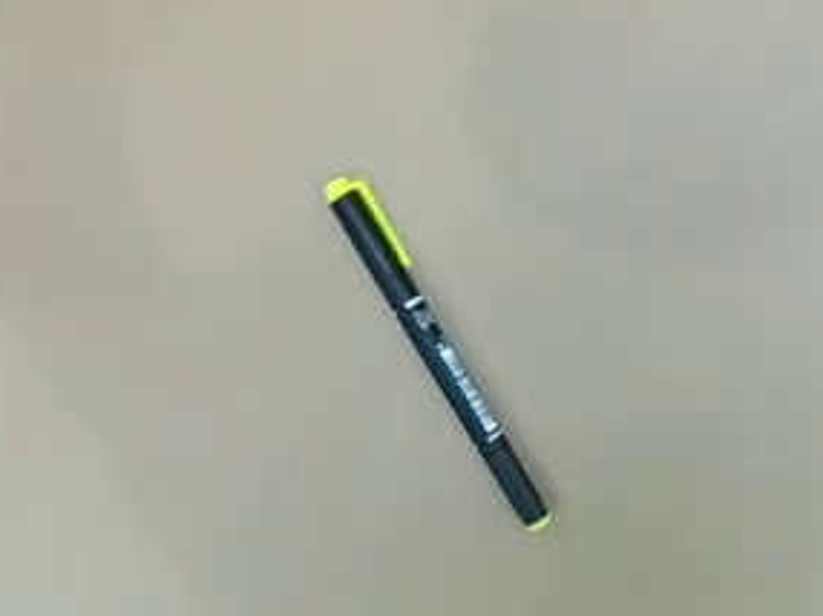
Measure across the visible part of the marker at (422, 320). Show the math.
True span ≈ 13.5 cm
Endpoints: (338, 179), (545, 524)
Apparent span = sqrt((545 - 338)^2 + (524 - 179)^2) = 402 px
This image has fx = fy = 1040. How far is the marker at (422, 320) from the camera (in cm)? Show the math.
Distance = focal length * true span / apparent span = 1040 * 13.5 / 402 = 34.9 cm
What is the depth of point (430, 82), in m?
0.33
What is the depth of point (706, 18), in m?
0.31
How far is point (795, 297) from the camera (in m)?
0.32
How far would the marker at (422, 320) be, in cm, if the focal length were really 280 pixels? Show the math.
Distance = focal length * true span / apparent span = 280 * 13.5 / 402 = 9.4 cm
